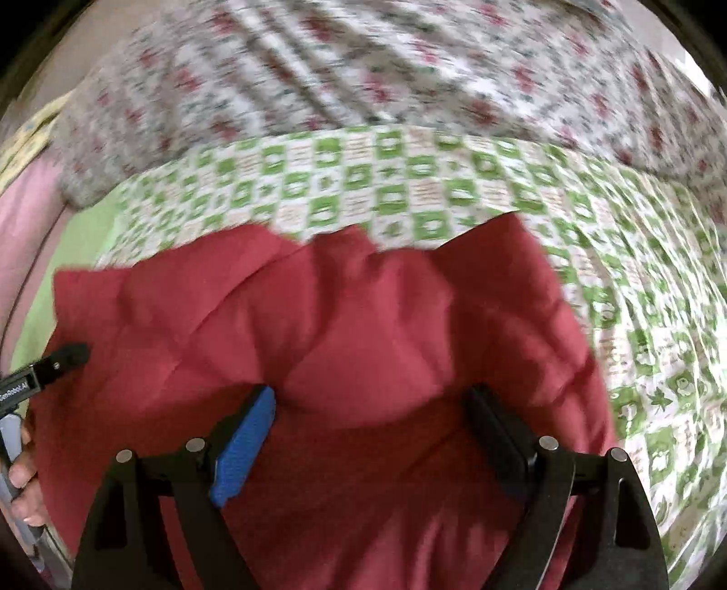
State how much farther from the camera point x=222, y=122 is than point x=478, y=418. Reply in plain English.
Along the optical axis, point x=222, y=122 is offset behind point x=478, y=418 by 20.8 cm.
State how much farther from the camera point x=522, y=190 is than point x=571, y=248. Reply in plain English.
Along the optical axis, point x=522, y=190 is offset behind point x=571, y=248 by 4.4 cm.
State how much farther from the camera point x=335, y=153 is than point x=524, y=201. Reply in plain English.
Along the optical axis, point x=335, y=153 is offset behind point x=524, y=201 by 6.9 cm.
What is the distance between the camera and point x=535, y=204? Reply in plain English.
Relative to the camera, point x=535, y=204 sits at a depth of 24.7 cm.
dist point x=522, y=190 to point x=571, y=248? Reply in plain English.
The real-world distance between point x=522, y=190 and point x=571, y=248 is approximately 9.0 cm.
